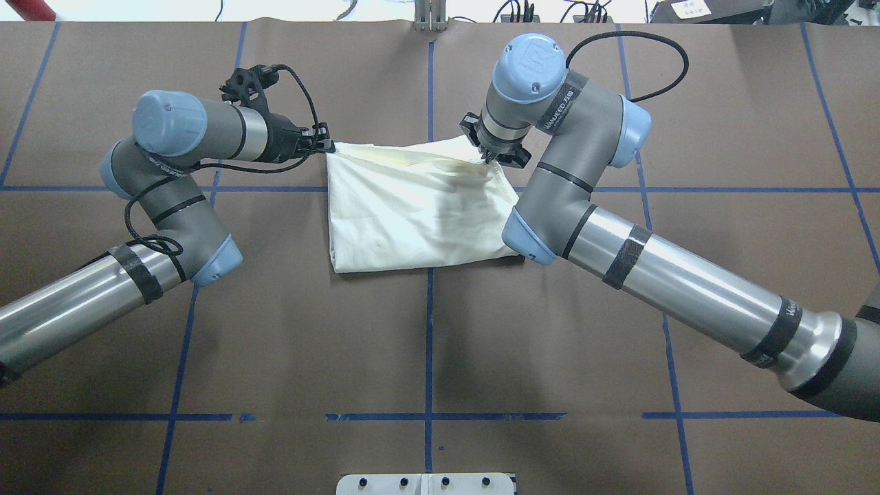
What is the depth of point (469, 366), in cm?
78.7
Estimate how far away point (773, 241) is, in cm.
86.5
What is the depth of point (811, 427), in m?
0.76
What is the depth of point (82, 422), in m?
0.74
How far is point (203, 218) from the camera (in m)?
0.65
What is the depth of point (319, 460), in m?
0.73
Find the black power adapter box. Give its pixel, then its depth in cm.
(664, 12), 112.2 cm
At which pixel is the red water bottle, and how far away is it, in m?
(29, 10), 1.123 m
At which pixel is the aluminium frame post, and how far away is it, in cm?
(430, 15), 99.5 cm
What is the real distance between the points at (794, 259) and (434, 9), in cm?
82.8
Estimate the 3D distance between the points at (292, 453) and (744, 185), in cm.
92.5
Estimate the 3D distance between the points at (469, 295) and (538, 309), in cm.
11.9
